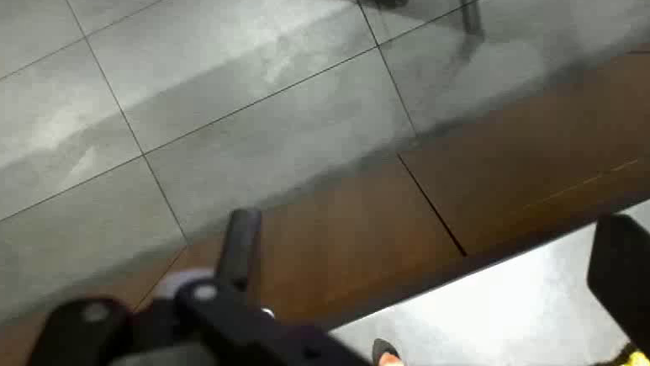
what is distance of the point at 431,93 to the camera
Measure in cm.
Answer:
~146.2 cm
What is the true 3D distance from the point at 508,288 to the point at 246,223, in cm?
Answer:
~43.3 cm
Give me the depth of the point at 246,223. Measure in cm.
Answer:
~14.8 cm
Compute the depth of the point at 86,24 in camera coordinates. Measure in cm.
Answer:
~146.4 cm
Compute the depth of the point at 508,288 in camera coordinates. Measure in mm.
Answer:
~535 mm
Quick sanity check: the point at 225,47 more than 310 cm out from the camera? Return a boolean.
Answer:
false
